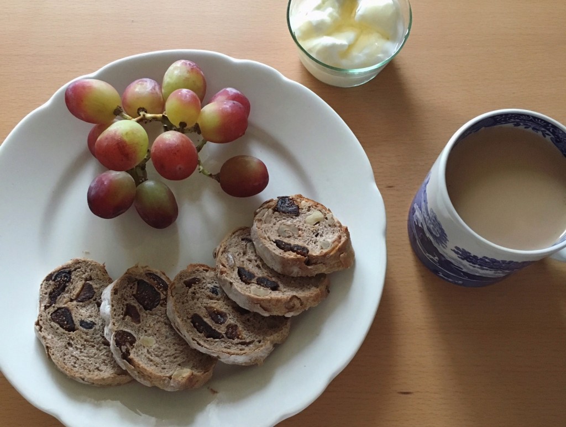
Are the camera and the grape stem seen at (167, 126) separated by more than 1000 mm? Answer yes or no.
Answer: No
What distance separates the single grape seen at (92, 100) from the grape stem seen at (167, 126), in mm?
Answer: Around 49 mm
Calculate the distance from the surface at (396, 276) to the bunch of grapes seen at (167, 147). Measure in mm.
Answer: Around 169 mm
